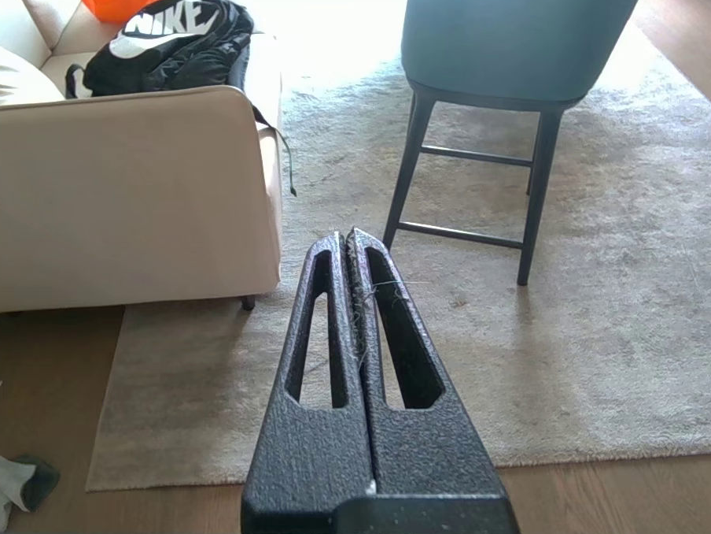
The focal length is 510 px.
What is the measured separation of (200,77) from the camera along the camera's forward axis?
1.148 metres

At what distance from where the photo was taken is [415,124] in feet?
3.790

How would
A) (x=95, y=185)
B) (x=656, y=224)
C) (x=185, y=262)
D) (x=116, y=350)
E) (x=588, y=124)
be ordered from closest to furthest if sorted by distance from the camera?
(x=95, y=185), (x=185, y=262), (x=116, y=350), (x=656, y=224), (x=588, y=124)

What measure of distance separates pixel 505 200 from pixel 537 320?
426 mm

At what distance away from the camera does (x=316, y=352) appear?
120.3 cm

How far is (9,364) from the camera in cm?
119.5

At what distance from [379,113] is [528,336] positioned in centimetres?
98.7

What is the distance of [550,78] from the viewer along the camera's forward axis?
0.959 metres

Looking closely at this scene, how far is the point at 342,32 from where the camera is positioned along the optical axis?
225.8 cm

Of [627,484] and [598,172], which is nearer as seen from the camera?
[627,484]

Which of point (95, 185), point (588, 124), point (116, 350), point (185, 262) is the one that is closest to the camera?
point (95, 185)

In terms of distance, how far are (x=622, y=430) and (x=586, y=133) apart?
104.5 cm

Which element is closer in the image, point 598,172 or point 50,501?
point 50,501

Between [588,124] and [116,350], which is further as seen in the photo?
[588,124]

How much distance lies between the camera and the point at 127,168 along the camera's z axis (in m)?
0.853

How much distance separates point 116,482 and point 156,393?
0.207 meters

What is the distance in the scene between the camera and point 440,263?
1.417m

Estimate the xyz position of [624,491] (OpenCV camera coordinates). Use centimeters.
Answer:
(53.3, 44.9, 106.2)

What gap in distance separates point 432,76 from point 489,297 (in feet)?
1.953

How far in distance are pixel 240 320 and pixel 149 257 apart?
0.329 m

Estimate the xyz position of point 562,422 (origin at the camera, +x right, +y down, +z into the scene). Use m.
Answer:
(0.443, 0.336, 1.139)

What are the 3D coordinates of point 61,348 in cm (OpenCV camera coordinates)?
(-75.4, 20.9, 122.8)

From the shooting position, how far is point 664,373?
122.7cm
